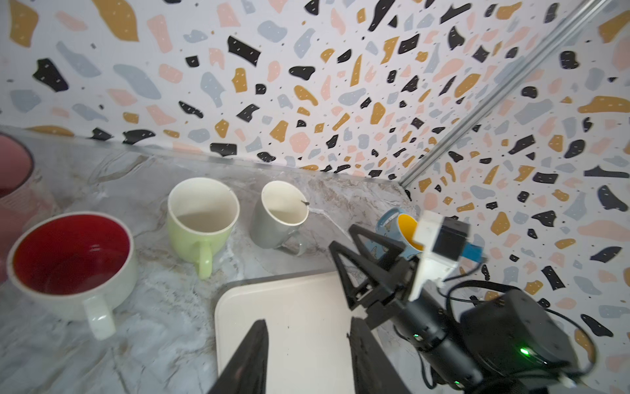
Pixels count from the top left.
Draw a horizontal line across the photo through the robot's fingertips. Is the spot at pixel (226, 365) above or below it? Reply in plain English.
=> The spot at pixel (226, 365) appears below the robot's fingertips in the photo.
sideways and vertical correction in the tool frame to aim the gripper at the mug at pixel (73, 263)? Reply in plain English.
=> Go 10.7 inches left and 3.2 inches down.
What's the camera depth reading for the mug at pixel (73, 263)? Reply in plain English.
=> Around 9.9 inches.
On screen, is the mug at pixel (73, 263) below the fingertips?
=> No.
